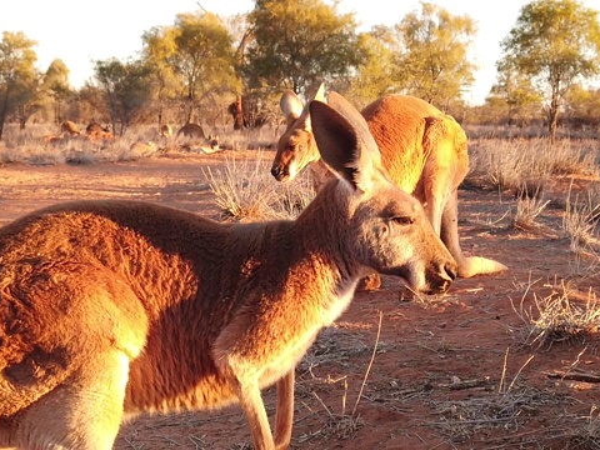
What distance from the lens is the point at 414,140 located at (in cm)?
711

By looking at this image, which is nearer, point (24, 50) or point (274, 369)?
point (274, 369)

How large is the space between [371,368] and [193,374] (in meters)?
2.06

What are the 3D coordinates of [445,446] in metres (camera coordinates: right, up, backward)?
(0.79, -1.21, -3.62)

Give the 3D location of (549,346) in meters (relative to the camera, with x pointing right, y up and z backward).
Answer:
(1.78, -0.87, -4.71)

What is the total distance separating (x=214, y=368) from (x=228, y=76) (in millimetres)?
41127

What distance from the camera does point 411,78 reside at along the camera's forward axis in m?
34.5

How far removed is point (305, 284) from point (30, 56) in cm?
4476

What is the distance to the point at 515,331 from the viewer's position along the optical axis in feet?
16.8

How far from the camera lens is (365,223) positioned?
327 cm

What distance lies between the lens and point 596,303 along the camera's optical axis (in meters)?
5.40

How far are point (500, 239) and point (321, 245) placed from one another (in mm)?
6875

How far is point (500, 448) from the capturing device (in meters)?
3.49

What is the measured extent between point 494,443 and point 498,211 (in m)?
8.72

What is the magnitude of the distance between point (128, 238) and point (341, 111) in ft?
4.05

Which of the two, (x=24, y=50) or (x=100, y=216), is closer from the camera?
(x=100, y=216)

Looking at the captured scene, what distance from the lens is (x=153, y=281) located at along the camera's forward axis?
10.3 ft

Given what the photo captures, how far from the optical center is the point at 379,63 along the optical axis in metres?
35.9

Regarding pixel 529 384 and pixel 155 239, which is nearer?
pixel 155 239

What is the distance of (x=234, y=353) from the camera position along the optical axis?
3046mm

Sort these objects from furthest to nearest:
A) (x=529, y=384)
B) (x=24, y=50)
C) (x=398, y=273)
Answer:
(x=24, y=50)
(x=529, y=384)
(x=398, y=273)

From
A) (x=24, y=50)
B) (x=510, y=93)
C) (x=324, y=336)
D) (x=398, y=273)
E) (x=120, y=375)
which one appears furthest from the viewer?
(x=24, y=50)

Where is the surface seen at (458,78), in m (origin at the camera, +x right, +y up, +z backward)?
(8.21, 7.62, -34.48)
